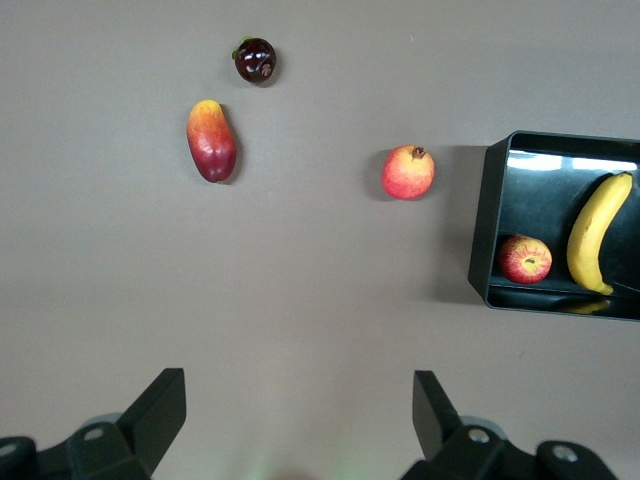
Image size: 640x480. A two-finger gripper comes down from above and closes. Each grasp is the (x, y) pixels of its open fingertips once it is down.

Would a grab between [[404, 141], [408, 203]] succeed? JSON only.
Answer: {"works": true}

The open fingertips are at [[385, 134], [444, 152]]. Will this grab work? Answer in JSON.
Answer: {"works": false, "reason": "slips"}

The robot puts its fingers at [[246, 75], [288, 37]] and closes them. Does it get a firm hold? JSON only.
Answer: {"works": false, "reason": "finger_hits_object"}

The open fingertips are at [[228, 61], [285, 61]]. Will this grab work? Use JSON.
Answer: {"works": true}

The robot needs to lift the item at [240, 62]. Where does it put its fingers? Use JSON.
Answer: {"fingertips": [[236, 80], [279, 46]]}

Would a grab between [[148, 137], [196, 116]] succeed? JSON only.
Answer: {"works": false, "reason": "finger_hits_object"}

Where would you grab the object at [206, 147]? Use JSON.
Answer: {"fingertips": [[187, 150], [240, 133]]}

